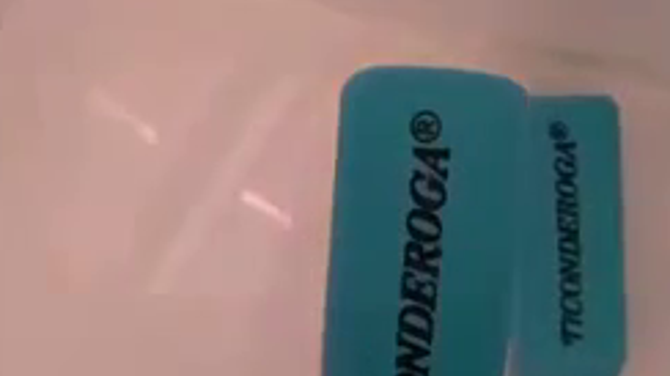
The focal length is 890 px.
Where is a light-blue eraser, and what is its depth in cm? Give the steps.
Pixel: (416, 311)
Edges: (328, 299), (509, 312)
Apparent size = sqrt((509 - 328)^2 + (312 - 299)^2) = 181 px
Actual size: about 2.0 cm
Distance from the camera = focal length * actual size / apparent size = 890 * 2.0 / 181 = 9.8 cm
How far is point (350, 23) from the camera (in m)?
0.182
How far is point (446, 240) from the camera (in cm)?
9.9
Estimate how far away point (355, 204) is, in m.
0.099
